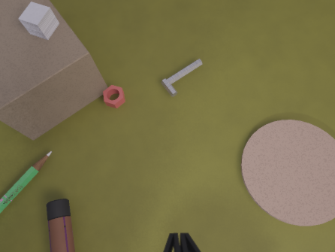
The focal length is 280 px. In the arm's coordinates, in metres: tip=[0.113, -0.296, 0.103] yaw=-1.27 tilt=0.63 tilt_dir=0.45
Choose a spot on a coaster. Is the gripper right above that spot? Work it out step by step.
Coaster: pixel (296, 172)
Spot straight below the gripper: (182, 235)
Error right in the image ≈ 0.099 m
Error up in the image ≈ 0.048 m
Image right, in the arm's axes = (cos(yaw), sin(yaw)) = (cos(-1.27), sin(-1.27)) = (0.296, -0.955)
Image up, in the arm's axes = (-sin(yaw), cos(yaw)) = (0.955, 0.296)
Move = error right × image right + error up × image up = 0.099 × (0.296, -0.955) + 0.048 × (0.955, 0.296) = (0.075, -0.080) m
New position = tip + move = (0.113, -0.296) + (0.075, -0.080) = (0.188, -0.376) m
Length of the move = √(0.075² + (-0.080)²) = 0.110 m
Lined up (within 0.02 m)? 0.110 ≥ 0.02, so no
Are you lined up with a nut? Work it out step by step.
Nut: pixel (111, 92)
Spot straight below the gripper: (182, 235)
Error right in the image ≈ -0.065 m
Error up in the image ≈ 0.133 m
Image right, in the arm's axes = (cos(yaw), sin(yaw)) = (cos(-1.27), sin(-1.27)) = (0.296, -0.955)
Image up, in the arm's axes = (-sin(yaw), cos(yaw)) = (0.955, 0.296)
Move = error right × image right + error up × image up = -0.065 × (0.296, -0.955) + 0.133 × (0.955, 0.296) = (0.108, 0.101) m
New position = tip + move = (0.113, -0.296) + (0.108, 0.101) = (0.221, -0.195) m
Length of the move = √(0.108² + 0.101²) = 0.148 m
Lined up (within 0.02 m)? 0.148 ≥ 0.02, so no
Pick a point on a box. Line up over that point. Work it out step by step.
Box: pixel (24, 61)
Spot straight below the gripper: (182, 235)
Error right in the image ≈ -0.123 m
Error up in the image ≈ 0.133 m
Image right, in the arm's axes = (cos(yaw), sin(yaw)) = (cos(-1.27), sin(-1.27)) = (0.296, -0.955)
Image up, in the arm's axes = (-sin(yaw), cos(yaw)) = (0.955, 0.296)
Move = error right × image right + error up × image up = -0.123 × (0.296, -0.955) + 0.133 × (0.955, 0.296) = (0.091, 0.157) m
New position = tip + move = (0.113, -0.296) + (0.091, 0.157) = (0.204, -0.139) m
Length of the move = √(0.091² + 0.157²) = 0.181 m
Lined up before the move (within 0.02 m)? 0.181 ≥ 0.02, so no
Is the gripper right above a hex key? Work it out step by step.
Hex key: pixel (179, 76)
Spot straight below the gripper: (182, 235)
Error right in the image ≈ 0.004 m
Error up in the image ≈ 0.147 m
Image right, in the arm's axes = (cos(yaw), sin(yaw)) = (cos(-1.27), sin(-1.27)) = (0.296, -0.955)
Image up, in the arm's axes = (-sin(yaw), cos(yaw)) = (0.955, 0.296)
Move = error right × image right + error up × image up = 0.004 × (0.296, -0.955) + 0.147 × (0.955, 0.296) = (0.142, 0.040) m
New position = tip + move = (0.113, -0.296) + (0.142, 0.040) = (0.255, -0.256) m
Length of the move = √(0.142² + 0.040²) = 0.148 m
Lined up (within 0.02 m)? 0.148 ≥ 0.02, so no
